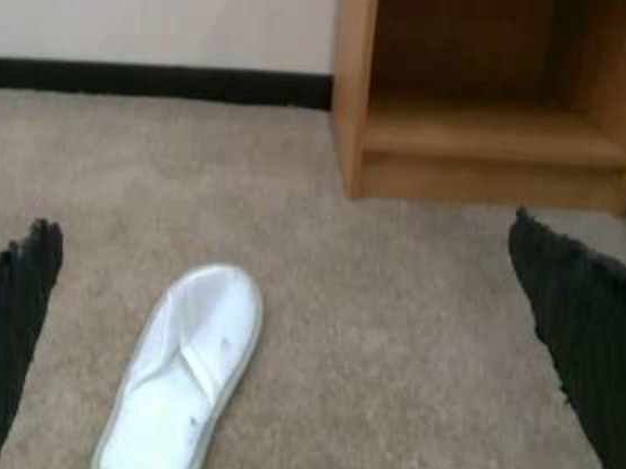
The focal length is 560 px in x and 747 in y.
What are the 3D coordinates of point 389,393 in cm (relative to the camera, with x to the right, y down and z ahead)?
(7.0, 11.3, 53.4)

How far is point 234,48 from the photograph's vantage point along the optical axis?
1.058 meters

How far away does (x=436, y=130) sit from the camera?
85.4 cm

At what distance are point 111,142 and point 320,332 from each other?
19.78 inches

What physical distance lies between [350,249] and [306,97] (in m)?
0.434

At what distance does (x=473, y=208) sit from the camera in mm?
832

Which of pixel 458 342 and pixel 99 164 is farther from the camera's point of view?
pixel 99 164

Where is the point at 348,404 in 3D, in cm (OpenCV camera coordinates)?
(3.1, 11.9, 51.7)

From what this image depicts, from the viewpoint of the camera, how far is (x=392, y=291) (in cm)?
66.0

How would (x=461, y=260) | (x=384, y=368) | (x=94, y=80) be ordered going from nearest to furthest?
(x=384, y=368), (x=461, y=260), (x=94, y=80)

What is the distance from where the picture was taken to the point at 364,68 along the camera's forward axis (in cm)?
76.6

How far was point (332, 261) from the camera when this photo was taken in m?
0.697

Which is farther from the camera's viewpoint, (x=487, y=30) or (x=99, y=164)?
(x=487, y=30)

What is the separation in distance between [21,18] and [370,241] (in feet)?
2.488

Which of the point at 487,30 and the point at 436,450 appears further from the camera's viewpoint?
the point at 487,30

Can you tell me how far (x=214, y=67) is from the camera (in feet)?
3.496

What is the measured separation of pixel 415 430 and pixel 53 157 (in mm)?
643

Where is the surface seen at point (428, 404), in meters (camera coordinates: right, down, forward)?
(0.106, 0.120, 0.530)

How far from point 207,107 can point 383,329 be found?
586 millimetres

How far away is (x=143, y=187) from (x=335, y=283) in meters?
0.317

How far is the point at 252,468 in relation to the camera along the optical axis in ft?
1.471

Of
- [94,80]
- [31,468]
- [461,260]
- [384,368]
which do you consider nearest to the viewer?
[31,468]

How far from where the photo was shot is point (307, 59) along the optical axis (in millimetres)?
1076
